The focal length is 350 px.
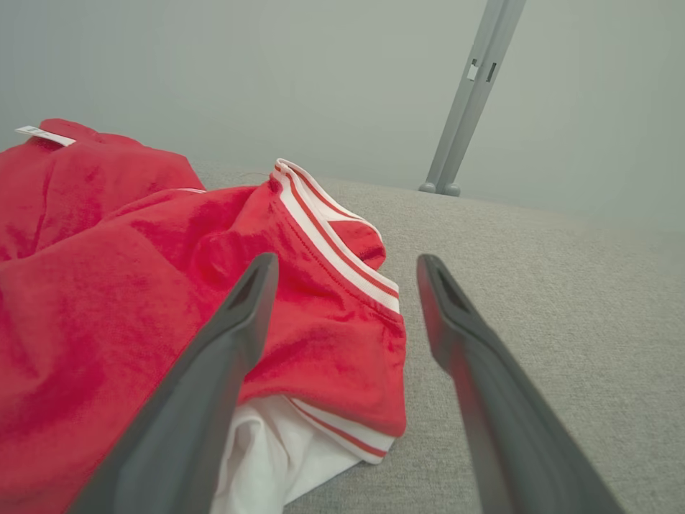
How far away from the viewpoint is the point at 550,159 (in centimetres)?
79.8

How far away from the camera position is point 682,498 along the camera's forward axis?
0.603 feet

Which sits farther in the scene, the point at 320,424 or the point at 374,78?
the point at 374,78

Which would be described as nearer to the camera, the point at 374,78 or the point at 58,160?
the point at 58,160

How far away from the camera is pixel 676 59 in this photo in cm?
67.2

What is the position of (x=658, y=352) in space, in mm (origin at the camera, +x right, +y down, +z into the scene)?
(244, 74, 268)

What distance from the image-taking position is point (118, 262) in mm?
164

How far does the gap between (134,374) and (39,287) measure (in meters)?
0.05

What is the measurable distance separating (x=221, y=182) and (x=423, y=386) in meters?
0.28

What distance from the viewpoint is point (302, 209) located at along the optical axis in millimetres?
212

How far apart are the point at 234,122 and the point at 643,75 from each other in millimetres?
828

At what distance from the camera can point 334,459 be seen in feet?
0.57

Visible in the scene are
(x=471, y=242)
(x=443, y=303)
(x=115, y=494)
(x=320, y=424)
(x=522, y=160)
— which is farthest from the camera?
(x=522, y=160)

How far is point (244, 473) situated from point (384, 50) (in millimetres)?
662

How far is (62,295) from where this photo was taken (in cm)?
14.4

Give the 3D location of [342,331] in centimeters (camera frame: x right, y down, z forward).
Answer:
(0.0, 3.6, 17.4)

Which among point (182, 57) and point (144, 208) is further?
point (182, 57)

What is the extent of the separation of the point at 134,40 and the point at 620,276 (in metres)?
0.74

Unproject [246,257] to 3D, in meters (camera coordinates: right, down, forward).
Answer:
(-0.056, 0.000, 0.204)

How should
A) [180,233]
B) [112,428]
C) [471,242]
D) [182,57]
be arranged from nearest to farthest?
[112,428] < [180,233] < [471,242] < [182,57]

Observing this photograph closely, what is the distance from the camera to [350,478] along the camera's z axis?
17.0cm

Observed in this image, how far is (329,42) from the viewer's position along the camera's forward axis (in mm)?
587

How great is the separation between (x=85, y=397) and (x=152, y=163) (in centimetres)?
18.2
